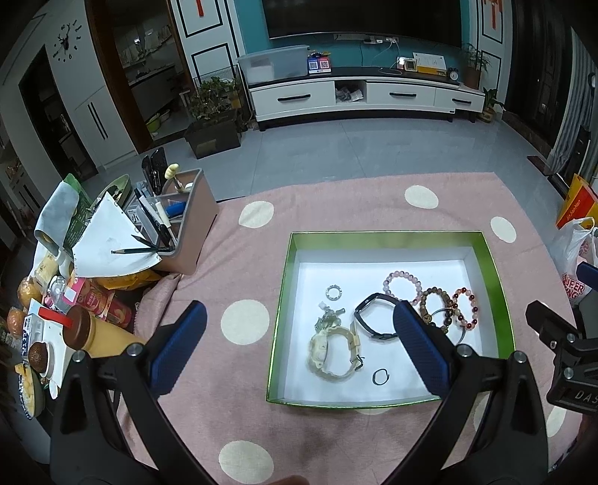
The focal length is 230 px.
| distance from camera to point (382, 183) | 0.44 meters |
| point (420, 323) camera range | 0.08 meters |
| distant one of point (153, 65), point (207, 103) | point (153, 65) |
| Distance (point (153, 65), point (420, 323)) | 4.27 meters |
